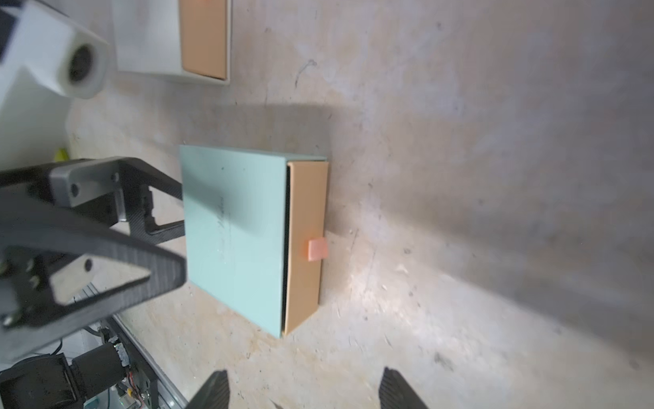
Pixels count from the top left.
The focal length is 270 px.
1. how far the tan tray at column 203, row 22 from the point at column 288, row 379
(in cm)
I'd say 23.5 centimeters.
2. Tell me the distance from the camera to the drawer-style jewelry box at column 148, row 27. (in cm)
17.1 centimeters.
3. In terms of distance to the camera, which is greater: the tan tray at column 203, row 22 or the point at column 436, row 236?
The more distant is the tan tray at column 203, row 22.
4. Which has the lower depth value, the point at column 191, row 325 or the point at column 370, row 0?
The point at column 370, row 0 is the nearer one.
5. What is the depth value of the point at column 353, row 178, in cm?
Estimated at 14.5 centimeters.
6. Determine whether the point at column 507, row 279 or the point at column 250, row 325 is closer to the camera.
The point at column 507, row 279 is nearer the lens.
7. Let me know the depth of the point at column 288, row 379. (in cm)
Roughly 19.9 centimeters from the viewpoint.
